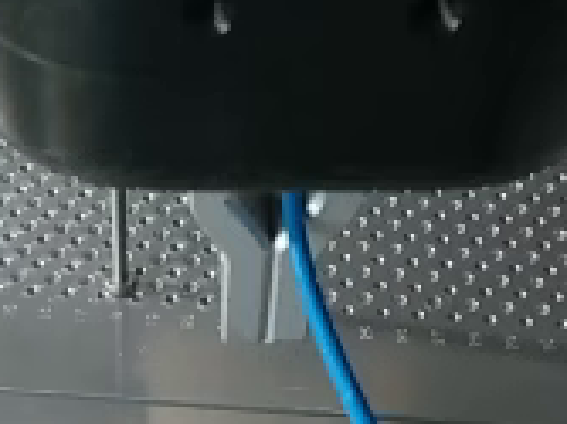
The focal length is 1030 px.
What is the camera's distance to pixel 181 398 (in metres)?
0.536

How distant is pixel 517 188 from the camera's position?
0.672m

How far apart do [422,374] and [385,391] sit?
0.024m

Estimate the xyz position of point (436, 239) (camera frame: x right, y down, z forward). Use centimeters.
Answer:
(9.2, 1.7, 63.5)

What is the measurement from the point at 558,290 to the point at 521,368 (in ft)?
0.212

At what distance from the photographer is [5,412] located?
1.703ft

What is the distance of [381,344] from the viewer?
576 mm

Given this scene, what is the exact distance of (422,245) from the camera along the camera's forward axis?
0.629 m

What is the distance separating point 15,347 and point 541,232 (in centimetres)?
32.3

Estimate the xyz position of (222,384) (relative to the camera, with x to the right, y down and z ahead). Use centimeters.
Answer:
(-3.2, 9.2, 54.5)

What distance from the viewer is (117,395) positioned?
0.533 meters

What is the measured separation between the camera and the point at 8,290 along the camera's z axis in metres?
0.574

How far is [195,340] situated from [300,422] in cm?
7.4

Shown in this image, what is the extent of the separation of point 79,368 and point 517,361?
23.9 centimetres

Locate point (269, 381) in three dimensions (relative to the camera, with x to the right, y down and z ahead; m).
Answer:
(-0.007, 0.091, 0.550)

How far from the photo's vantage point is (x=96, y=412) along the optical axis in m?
0.525

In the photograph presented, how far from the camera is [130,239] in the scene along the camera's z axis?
60.9 centimetres

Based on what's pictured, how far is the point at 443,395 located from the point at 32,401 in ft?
0.712
